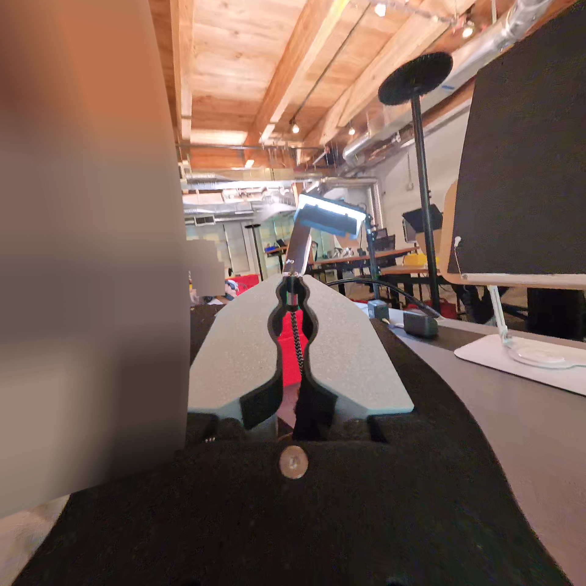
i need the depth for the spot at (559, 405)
It's 33.5cm away.

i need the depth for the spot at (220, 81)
It's 331.6cm away.

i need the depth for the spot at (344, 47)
It's 307.2cm away.

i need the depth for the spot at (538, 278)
It's 39.2cm away.

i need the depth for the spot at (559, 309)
It's 161.0cm away.

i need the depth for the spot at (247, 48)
It's 286.6cm away.

